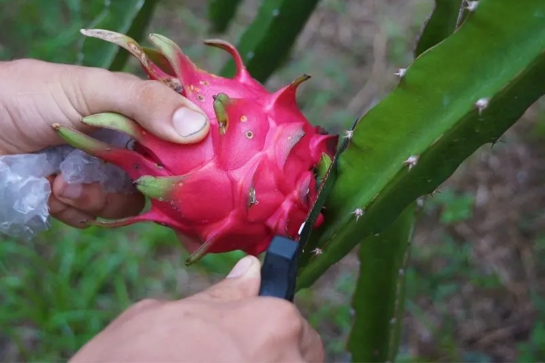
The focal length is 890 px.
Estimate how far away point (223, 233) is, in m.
0.389
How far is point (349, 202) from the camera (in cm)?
40.2
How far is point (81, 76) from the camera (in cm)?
45.0
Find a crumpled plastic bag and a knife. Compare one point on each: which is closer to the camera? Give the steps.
Crumpled plastic bag: pixel (34, 186), depth ≈ 45.9 cm
Knife: pixel (291, 248), depth ≈ 38.1 cm
Depths: 38.1 < 45.9
Closer to the camera: knife
